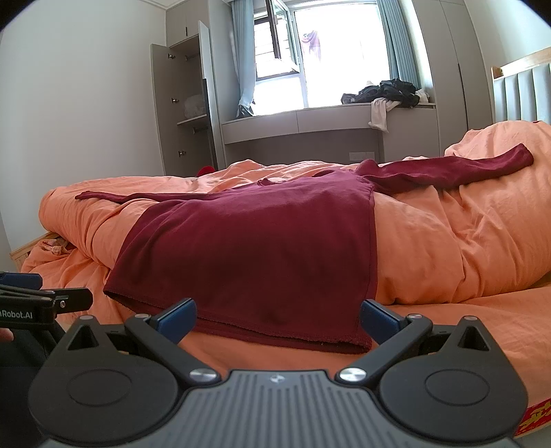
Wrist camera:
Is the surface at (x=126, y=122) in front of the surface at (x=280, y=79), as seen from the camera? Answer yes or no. Yes.
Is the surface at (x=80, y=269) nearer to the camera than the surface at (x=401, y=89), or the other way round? The surface at (x=80, y=269) sits closer.
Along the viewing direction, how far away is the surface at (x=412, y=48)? Approximately 1.59 m.
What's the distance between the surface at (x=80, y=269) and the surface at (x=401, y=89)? My estimate is 2.12 m.
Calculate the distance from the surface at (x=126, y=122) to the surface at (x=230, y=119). Approximately 0.94 m.
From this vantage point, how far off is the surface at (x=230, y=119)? Its depth is about 2.13 m.
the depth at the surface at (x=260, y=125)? It's about 1.95 m away.
